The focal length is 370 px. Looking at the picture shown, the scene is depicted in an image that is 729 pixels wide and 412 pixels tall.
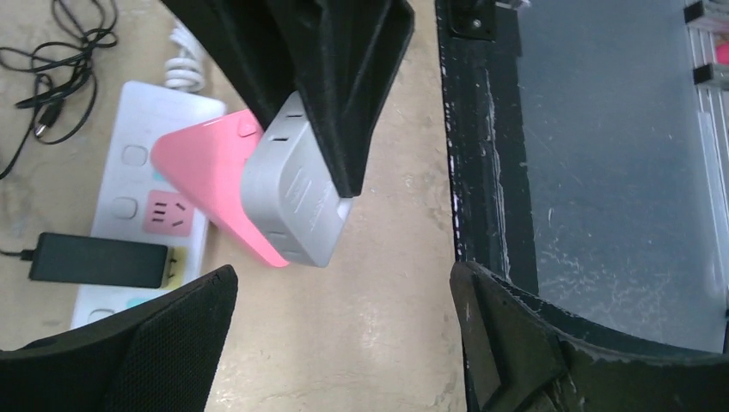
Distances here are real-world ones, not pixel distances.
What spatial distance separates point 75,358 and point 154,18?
359 mm

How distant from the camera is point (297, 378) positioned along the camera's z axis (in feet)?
1.116

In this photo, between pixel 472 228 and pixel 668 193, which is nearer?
pixel 472 228

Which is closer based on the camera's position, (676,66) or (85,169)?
(85,169)

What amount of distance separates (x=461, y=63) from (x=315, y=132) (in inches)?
14.75

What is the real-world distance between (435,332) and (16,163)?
40.0 centimetres

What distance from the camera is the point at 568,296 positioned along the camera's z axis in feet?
1.537

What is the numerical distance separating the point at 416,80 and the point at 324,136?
325mm

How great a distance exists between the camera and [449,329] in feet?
1.334

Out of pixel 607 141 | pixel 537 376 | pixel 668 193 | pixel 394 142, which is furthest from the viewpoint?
pixel 668 193

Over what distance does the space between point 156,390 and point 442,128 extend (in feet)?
1.297

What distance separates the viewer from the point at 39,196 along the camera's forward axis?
0.930 feet

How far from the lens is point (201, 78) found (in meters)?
0.328

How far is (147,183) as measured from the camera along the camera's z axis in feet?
0.939

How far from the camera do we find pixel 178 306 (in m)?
0.101

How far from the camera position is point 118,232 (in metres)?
0.275

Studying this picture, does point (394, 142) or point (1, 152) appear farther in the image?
point (394, 142)

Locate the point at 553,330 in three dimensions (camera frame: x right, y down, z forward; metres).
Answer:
(0.039, 0.026, 0.079)

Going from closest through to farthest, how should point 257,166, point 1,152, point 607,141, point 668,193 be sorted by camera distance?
point 257,166
point 1,152
point 607,141
point 668,193

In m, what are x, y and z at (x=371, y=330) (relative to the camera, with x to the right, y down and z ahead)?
(0.001, 0.122, 0.373)

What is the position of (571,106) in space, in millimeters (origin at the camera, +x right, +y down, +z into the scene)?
(281, -143, 512)

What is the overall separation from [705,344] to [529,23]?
555 mm

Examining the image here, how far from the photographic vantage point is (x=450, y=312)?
1.343ft
